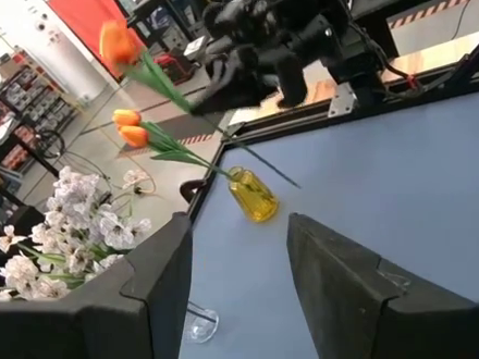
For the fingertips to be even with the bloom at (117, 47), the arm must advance 11 inches.
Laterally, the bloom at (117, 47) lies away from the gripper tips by 4 inches left.
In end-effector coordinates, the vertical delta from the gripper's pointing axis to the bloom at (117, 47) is 2 inches up.
